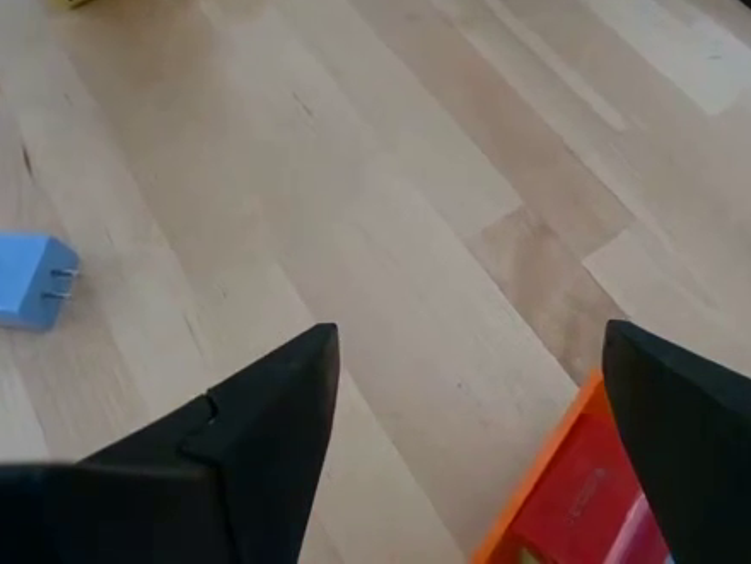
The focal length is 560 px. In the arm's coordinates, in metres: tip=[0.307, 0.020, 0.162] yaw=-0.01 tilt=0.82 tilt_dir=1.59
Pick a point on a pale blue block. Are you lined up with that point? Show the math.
Pale blue block: at (0, 276)
Spot straight below the gripper: (456, 457)
Error right in the picture ≈ -0.229 m
Error up in the picture ≈ 0.082 m
Picture right, in the arm's axes = (cos(yaw), sin(yaw)) = (cos(-0.01), sin(-0.01)) = (1.000, -0.010)
Picture up, in the arm's axes = (-sin(yaw), cos(yaw)) = (0.010, 1.000)
Move = error right * picture right + error up * picture up = -0.229 * (1.000, -0.010) + 0.082 * (0.010, 1.000) = (-0.228, 0.084) m
Goal = tip + move = (0.307, 0.020) + (-0.228, 0.084) = (0.079, 0.104) m
Distance to move = sqrt((-0.228)^2 + 0.084^2) = 0.243 m
Lined up (within 0.02 m)? 0.243 >= 0.02, so no
